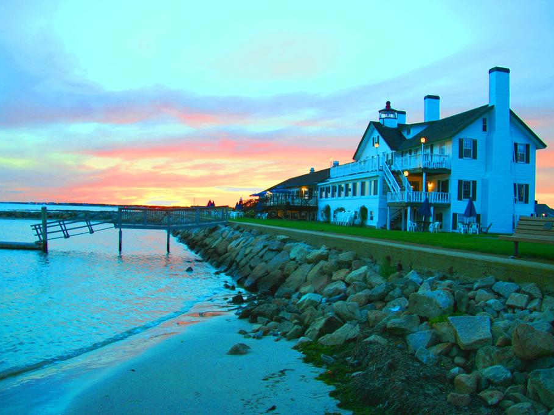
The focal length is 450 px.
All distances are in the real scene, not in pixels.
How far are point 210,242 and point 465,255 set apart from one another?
26.8 meters

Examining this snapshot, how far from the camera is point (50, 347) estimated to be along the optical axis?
9.73 meters

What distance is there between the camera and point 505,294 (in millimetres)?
7638

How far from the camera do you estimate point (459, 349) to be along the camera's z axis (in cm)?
642

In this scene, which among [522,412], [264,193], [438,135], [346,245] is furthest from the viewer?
[264,193]

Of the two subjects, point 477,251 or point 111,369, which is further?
point 477,251

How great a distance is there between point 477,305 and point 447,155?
2393 centimetres

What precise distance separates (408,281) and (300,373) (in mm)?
3796

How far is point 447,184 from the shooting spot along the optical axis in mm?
29875

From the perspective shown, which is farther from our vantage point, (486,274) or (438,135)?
(438,135)

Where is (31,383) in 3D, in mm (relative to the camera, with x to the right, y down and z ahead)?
(-4067, 2920, 7560)

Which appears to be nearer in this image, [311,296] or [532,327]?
[532,327]

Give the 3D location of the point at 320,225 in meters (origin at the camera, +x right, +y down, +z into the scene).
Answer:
(3.15, 1.27, 32.18)

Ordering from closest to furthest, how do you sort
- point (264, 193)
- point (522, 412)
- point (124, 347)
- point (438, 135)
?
point (522, 412)
point (124, 347)
point (438, 135)
point (264, 193)

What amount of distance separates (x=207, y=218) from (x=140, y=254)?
7.18 metres

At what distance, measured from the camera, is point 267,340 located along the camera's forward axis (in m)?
9.25

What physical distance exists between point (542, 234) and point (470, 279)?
5.82ft

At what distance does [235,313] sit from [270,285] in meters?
3.67

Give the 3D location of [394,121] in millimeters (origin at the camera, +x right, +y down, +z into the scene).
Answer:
(11072, -8137, 42091)

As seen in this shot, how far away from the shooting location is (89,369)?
8145 mm

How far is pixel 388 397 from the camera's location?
560 centimetres

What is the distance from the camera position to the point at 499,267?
328 inches

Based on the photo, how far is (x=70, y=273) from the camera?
871 inches
